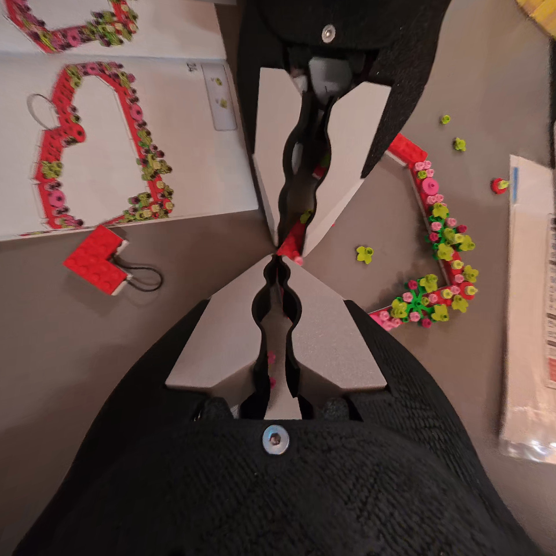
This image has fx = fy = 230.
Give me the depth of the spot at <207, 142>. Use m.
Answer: 0.174
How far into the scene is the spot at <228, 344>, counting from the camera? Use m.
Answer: 0.077
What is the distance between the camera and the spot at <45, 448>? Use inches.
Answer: 5.4
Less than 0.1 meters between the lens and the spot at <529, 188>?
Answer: No.
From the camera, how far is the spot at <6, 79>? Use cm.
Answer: 14.8
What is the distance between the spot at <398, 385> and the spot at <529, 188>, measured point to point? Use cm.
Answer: 32.1
